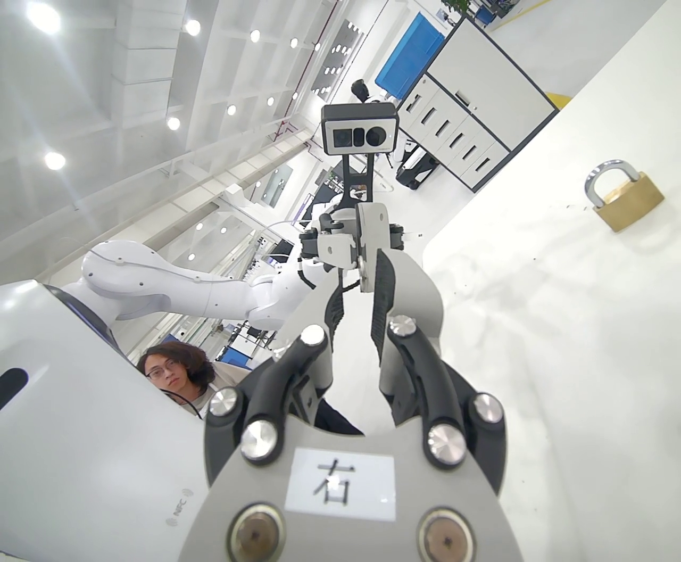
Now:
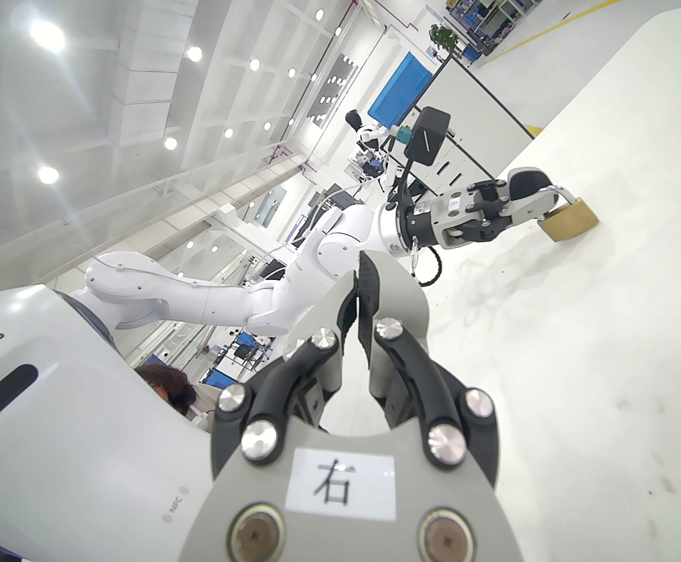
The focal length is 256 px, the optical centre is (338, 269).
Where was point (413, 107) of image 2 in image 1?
[424, 74]
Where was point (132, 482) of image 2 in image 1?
[132, 486]
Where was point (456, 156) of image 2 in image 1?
[470, 126]
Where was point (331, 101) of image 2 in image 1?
[336, 72]
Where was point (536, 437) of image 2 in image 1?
[579, 460]
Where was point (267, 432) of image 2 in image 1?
on the gripper
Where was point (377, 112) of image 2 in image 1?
[385, 80]
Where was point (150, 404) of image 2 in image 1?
[151, 401]
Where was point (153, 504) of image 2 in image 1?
[155, 508]
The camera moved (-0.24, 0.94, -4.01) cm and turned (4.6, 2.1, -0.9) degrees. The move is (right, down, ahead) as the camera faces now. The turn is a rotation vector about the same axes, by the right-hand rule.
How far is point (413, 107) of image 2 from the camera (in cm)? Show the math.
In image 1: (424, 74)
Lens distortion: too large to triangulate
Estimated depth ~ 157.0 cm
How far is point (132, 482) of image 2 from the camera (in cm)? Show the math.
In image 1: (132, 486)
Lens distortion: too large to triangulate
Estimated depth ~ 26.9 cm
